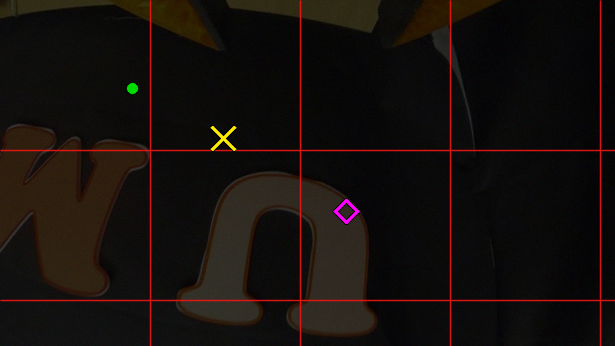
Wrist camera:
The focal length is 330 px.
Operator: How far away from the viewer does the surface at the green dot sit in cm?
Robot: 59.6cm, roughly.
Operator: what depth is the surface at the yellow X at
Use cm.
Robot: Maybe 60.4cm.
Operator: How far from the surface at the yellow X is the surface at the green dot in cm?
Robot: Somewhere around 25.0cm.
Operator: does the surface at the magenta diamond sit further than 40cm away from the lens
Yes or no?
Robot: Yes.
